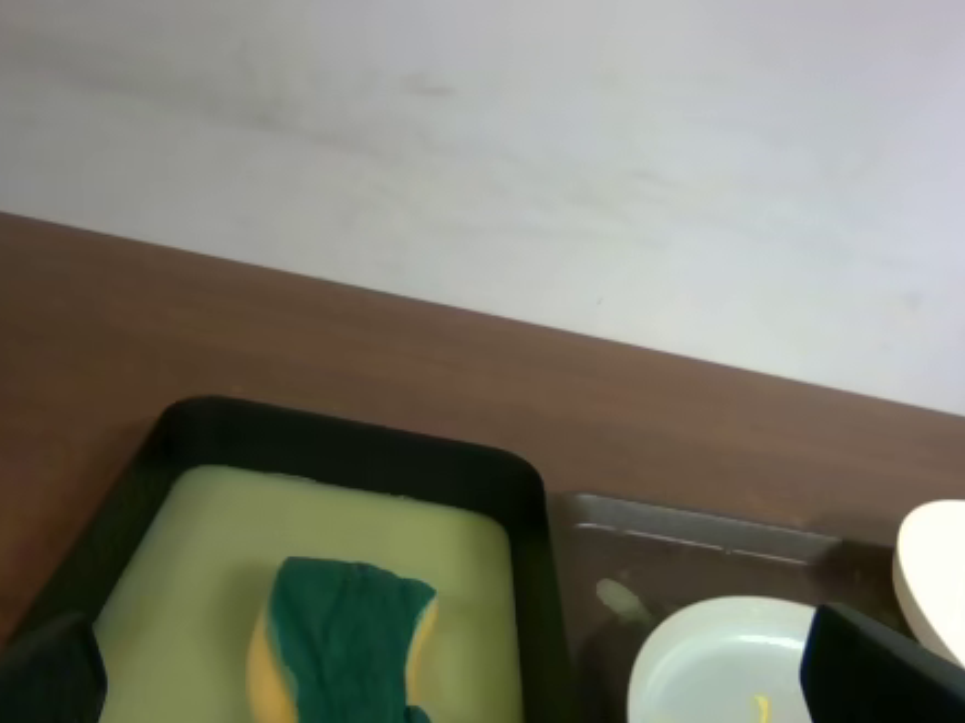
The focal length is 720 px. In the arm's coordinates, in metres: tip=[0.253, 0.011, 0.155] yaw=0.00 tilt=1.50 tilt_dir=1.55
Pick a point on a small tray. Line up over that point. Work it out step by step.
Small tray: at (654, 559)
Spot straight below the gripper: below the picture
Offset right in the picture ≈ 0.150 m
Offset up in the picture ≈ 0.227 m
Picture right, in the arm's axes = (cos(yaw), sin(yaw)) = (cos(0.00), sin(0.00)) = (1.000, 0.000)
Picture up, in the arm's axes = (-sin(yaw), cos(yaw)) = (0.000, 1.000)
Move = offset right × picture right + offset up × picture up = 0.150 × (1.000, 0.000) + 0.227 × (0.000, 1.000) = (0.150, 0.227) m
Target = tip + move = (0.253, 0.011) + (0.150, 0.227) = (0.403, 0.238) m
Length of the move = √(0.150² + 0.227²) = 0.272 m
Lined up before the move (within 0.02 m)? 0.272 ≥ 0.02, so no
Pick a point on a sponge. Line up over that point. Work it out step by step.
Sponge: at (347, 621)
Spot straight below the gripper: below the picture
Offset right in the picture ≈ -0.010 m
Offset up in the picture ≈ 0.124 m
Picture right, in the arm's axes = (cos(yaw), sin(yaw)) = (cos(0.00), sin(0.00)) = (1.000, 0.000)
Picture up, in the arm's axes = (-sin(yaw), cos(yaw)) = (0.000, 1.000)
Move = offset right × picture right + offset up × picture up = -0.010 × (1.000, 0.000) + 0.124 × (0.000, 1.000) = (-0.010, 0.124) m
Target = tip + move = (0.253, 0.011) + (-0.010, 0.124) = (0.243, 0.135) m
Length of the move = √((-0.010)² + 0.124²) = 0.124 m
Lined up before the move (within 0.02 m)? 0.124 ≥ 0.02, so no
